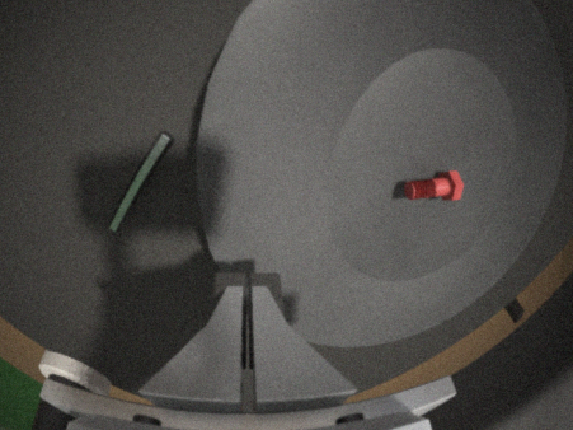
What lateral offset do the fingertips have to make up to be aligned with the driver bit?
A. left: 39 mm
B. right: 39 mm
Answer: A. left: 39 mm
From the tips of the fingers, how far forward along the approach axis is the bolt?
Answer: 21 mm
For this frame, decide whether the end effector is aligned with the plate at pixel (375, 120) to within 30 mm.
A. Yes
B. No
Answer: B. No
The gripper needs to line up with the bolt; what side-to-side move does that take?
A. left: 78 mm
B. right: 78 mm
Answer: B. right: 78 mm
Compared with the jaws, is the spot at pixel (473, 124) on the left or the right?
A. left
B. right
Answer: B. right
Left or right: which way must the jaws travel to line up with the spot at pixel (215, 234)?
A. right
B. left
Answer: B. left
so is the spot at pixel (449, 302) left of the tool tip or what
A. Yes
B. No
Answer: B. No
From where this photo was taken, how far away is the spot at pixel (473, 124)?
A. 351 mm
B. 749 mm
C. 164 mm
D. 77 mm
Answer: D. 77 mm
